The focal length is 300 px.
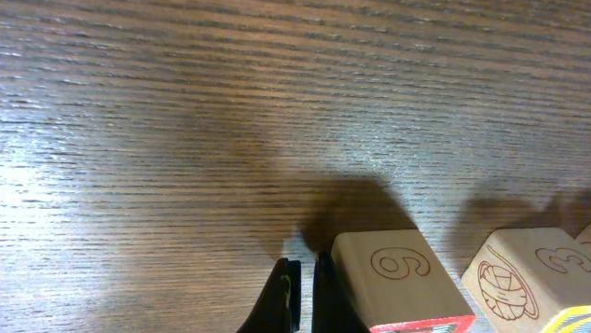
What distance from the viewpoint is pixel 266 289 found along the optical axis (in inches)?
2.96

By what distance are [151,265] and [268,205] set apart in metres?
0.041

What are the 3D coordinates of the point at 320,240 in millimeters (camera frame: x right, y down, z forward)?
(8, 24, 97)

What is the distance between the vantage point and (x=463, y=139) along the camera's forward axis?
83 millimetres

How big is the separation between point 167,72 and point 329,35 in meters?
0.034

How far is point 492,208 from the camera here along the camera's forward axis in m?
0.101

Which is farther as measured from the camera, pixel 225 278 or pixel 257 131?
pixel 225 278

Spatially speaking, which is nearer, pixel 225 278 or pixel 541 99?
pixel 541 99

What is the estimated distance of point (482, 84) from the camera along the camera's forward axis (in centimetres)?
7.4

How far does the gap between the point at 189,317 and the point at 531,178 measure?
0.126 metres

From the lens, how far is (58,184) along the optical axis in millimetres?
72

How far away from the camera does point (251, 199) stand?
0.084m

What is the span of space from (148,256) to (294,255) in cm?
4.4

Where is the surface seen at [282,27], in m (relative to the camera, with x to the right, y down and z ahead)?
(-0.003, -0.028, 0.060)

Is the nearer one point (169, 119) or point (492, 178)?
point (169, 119)

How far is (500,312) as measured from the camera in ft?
0.336

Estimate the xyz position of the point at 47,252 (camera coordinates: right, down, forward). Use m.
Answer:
(-0.069, 0.024, 0.083)

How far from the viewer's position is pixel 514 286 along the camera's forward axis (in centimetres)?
9.8

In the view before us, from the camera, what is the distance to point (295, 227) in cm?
9.2

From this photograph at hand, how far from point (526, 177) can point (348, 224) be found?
0.193 feet

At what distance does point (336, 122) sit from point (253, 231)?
4.1 cm
